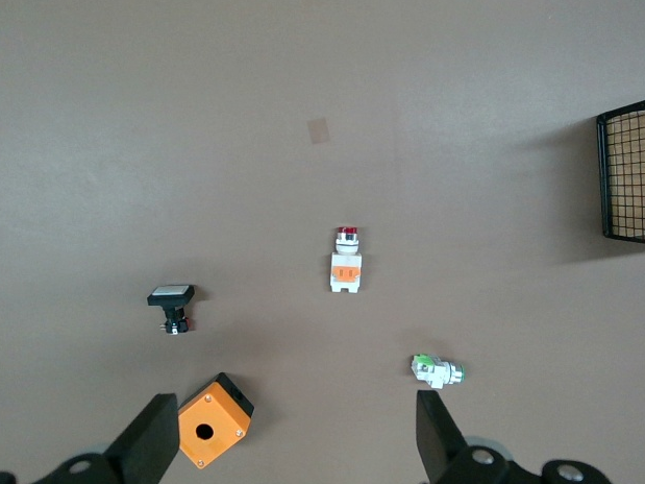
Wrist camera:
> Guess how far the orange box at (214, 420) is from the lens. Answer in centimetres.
48.6
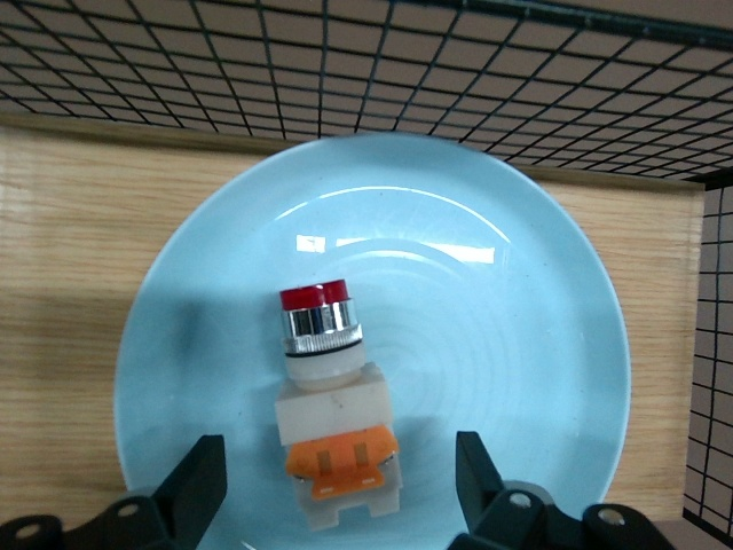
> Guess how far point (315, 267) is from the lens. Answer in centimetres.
16.6
